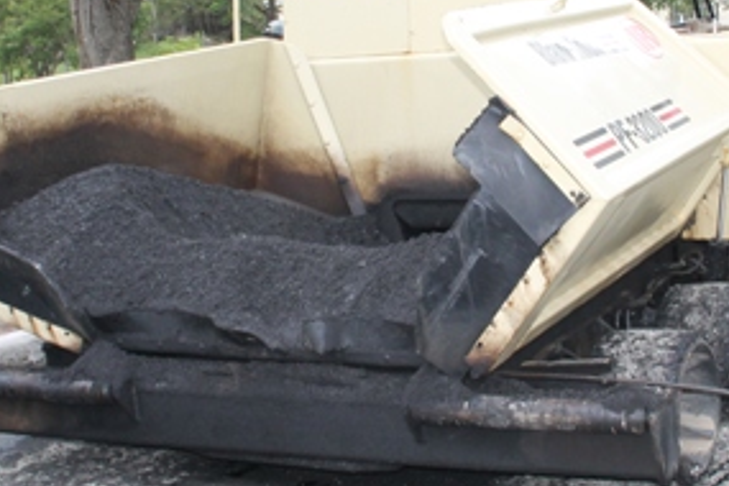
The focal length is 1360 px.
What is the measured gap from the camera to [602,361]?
368cm

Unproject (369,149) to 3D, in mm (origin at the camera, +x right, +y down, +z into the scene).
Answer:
(20, -352, 5119)

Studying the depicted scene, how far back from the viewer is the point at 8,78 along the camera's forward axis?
21916 mm

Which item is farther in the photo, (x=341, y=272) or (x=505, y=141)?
(x=341, y=272)

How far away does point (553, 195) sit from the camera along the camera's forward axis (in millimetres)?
3225

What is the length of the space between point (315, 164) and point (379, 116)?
0.37 metres

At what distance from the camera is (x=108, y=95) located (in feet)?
15.4

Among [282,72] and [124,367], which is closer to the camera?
[124,367]

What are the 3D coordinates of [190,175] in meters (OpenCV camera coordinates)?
(-0.64, -0.25, 5.05)

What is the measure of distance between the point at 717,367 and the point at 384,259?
3.43ft

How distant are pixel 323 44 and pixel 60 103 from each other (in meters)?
1.03

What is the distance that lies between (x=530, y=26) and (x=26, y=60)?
1920 centimetres

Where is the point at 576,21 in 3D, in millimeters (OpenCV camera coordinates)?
(642, -669, 4068)

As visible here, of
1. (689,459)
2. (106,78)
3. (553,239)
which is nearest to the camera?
(553,239)

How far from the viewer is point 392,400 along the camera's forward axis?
11.9 feet

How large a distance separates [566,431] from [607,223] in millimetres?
530

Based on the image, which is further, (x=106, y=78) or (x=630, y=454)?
(x=106, y=78)

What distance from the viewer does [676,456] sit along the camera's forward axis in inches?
135

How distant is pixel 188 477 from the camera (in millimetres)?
4443

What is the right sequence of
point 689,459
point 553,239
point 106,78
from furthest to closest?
point 106,78, point 689,459, point 553,239

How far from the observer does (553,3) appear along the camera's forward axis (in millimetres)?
3993

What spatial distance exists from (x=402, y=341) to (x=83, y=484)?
136 centimetres

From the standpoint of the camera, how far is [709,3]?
6.36 metres
